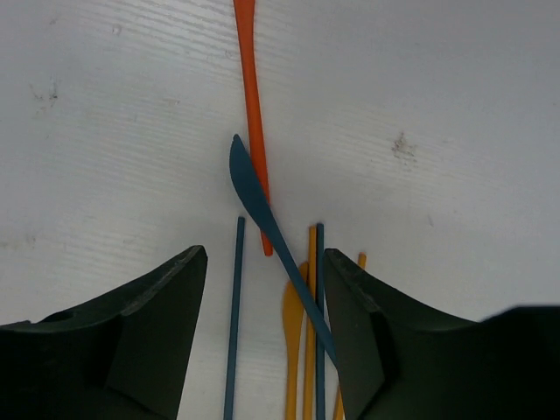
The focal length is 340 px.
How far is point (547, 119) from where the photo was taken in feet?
0.678

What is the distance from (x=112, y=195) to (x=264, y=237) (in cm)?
9.0

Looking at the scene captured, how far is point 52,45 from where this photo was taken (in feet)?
0.553

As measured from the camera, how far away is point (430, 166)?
0.681ft

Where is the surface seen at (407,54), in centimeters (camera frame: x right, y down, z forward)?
(7.2, -8.9, 18.7)

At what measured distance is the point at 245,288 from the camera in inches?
8.57

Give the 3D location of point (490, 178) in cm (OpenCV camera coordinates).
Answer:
(13.5, -2.3, 21.4)

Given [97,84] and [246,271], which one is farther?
[246,271]

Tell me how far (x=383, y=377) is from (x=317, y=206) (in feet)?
0.475

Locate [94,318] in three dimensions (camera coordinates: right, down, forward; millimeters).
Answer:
(-39, 22, 73)

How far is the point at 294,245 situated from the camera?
0.698 ft

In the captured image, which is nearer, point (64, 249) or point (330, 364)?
point (64, 249)

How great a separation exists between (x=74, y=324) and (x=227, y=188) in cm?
13.7

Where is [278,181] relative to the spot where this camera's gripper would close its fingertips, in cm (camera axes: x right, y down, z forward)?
(0.7, -3.7, 5.1)

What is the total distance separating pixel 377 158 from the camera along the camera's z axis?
203 mm

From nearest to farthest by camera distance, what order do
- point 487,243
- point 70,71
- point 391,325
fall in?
1. point 391,325
2. point 70,71
3. point 487,243

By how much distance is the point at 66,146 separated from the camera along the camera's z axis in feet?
0.599

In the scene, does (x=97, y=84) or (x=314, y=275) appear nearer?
(x=97, y=84)

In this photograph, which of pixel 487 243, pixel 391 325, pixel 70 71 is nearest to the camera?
pixel 391 325

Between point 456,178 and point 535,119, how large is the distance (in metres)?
0.058

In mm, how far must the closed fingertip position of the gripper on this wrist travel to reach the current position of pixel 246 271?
69

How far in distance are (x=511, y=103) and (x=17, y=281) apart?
12.30 inches

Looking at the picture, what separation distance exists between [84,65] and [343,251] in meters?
0.178

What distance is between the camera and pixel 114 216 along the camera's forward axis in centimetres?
19.6

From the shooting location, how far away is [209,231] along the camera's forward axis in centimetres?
20.4

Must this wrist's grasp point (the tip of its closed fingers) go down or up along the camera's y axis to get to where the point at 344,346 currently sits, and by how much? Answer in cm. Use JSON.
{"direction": "down", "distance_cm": 2.4}

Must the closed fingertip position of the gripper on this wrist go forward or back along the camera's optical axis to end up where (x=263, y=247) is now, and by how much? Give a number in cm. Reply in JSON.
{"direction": "forward", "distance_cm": 5.9}
